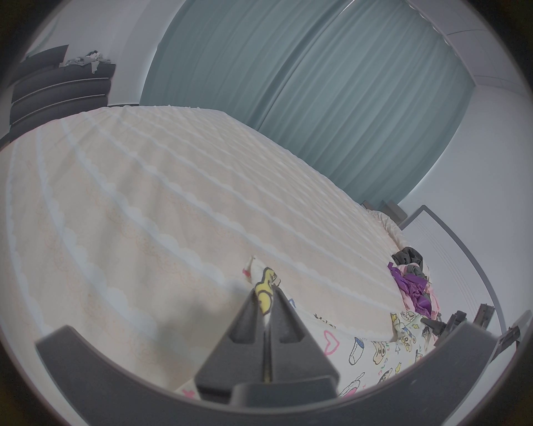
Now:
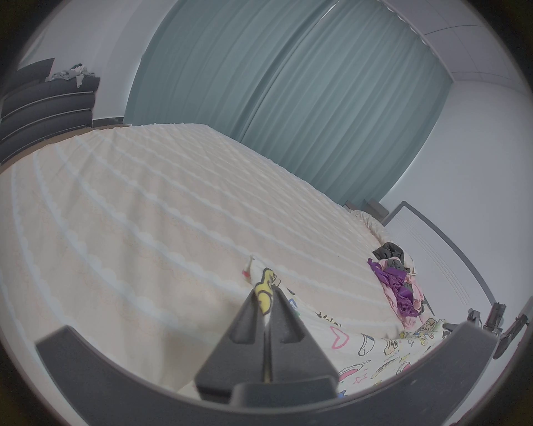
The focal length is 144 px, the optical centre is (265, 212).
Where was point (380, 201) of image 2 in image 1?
[398, 203]
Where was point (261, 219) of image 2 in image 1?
[278, 206]
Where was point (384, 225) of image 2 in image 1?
[401, 228]
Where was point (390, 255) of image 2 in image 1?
[410, 261]
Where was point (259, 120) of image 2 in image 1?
[278, 110]
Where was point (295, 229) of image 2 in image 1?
[316, 222]
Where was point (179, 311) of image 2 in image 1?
[160, 314]
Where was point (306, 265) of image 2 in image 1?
[328, 264]
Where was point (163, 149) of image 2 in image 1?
[174, 127]
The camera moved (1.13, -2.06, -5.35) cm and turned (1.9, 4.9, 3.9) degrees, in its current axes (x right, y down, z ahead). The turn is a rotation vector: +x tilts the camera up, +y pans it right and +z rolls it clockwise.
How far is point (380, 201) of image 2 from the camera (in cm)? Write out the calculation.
In image 1: (398, 203)
Lens distortion: too large to triangulate
Depth by eye ≈ 151.1 cm
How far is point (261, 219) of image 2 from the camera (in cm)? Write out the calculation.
In image 1: (278, 206)
Lens distortion: small
With the camera's turn undone = (278, 206) rotated by (-1.9, -4.9, -3.9) degrees = (265, 210)
Shift in y = 210 - 219 = -9 px, too small to triangulate
Depth by eye ≈ 37.1 cm
